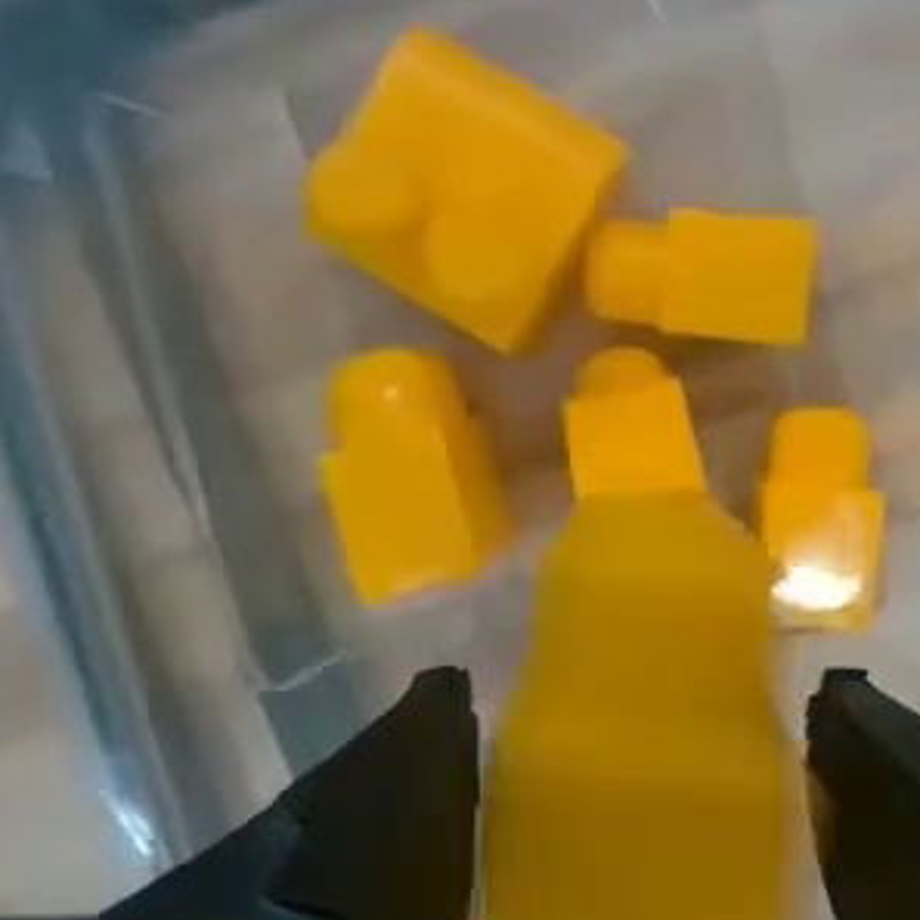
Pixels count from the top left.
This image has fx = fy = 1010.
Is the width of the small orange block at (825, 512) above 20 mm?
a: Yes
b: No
a: Yes
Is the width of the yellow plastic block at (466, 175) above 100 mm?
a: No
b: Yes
a: No
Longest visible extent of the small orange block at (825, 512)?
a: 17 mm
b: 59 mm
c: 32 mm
b: 59 mm
